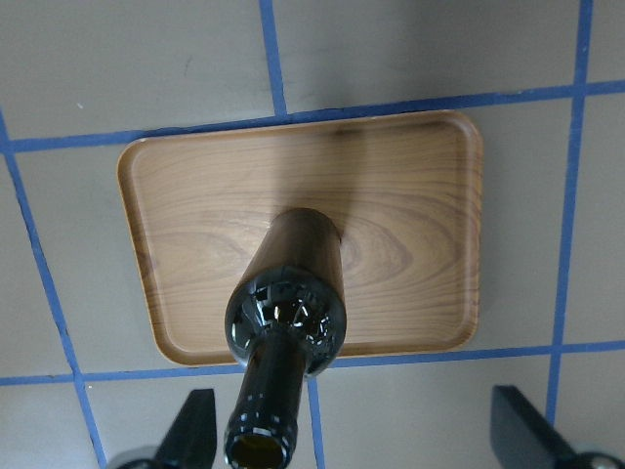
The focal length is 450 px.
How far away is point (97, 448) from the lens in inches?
19.51

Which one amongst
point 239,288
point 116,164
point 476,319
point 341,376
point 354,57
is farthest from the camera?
point 341,376

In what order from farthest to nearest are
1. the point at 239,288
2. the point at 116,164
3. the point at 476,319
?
the point at 476,319, the point at 116,164, the point at 239,288

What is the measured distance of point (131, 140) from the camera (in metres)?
0.387

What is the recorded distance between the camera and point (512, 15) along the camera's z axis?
0.346 m

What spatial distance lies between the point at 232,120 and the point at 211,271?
0.139 m

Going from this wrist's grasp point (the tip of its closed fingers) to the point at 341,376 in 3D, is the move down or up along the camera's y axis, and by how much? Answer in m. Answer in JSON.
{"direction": "down", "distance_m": 0.084}

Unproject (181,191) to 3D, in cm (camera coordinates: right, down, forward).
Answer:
(-11.7, -3.9, 39.8)

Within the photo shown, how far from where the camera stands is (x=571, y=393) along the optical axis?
454 millimetres

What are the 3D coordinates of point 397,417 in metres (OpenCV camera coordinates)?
(0.086, 0.188, 0.469)

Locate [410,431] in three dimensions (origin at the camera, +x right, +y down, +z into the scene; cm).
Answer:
(10.0, 20.4, 47.5)

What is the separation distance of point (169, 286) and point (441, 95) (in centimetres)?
29.6

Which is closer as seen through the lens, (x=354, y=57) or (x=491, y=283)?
(x=354, y=57)

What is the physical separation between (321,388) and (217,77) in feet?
1.018

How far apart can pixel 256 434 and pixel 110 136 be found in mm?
306

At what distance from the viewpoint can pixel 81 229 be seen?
0.414m

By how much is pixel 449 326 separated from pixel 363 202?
0.148 m

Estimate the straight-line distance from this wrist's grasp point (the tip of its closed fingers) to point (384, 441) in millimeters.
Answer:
362

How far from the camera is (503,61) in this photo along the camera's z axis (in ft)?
1.173

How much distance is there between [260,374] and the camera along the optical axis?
203 mm

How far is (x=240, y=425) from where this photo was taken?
6.97 inches

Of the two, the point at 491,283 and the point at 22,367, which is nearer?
the point at 491,283

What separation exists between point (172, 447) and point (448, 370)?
385 millimetres

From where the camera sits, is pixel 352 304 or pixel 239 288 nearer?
pixel 239 288

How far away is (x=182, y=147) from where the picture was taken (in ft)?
1.264

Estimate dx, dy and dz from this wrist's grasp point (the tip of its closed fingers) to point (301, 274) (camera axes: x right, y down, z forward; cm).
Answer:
(-2.0, -3.6, 10.2)

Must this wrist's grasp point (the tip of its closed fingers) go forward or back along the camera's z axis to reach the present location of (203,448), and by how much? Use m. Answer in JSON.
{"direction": "back", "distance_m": 0.027}
